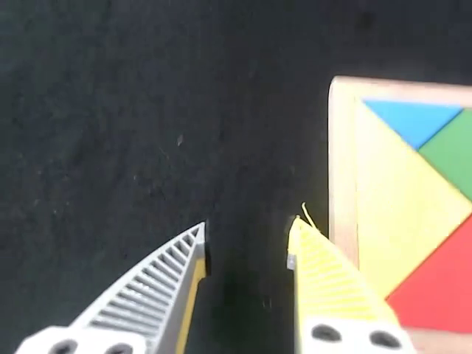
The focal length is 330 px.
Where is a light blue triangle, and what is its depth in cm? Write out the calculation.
Location: (417, 122)
Edges: (410, 144), (413, 103)
Size in pixels = sqrt((413 - 410)^2 + (144 - 103)^2) = 41 px
True size ≈ 2.1 cm
Distance = focal length * true size / size in pixels = 330 * 2.1 / 41 = 16.9 cm
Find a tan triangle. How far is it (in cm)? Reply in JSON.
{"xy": [410, 208], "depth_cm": 15.5}
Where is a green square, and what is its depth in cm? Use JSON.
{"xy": [448, 151], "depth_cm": 16.1}
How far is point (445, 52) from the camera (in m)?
0.176
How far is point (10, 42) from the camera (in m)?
0.184
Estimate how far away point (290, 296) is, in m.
0.154
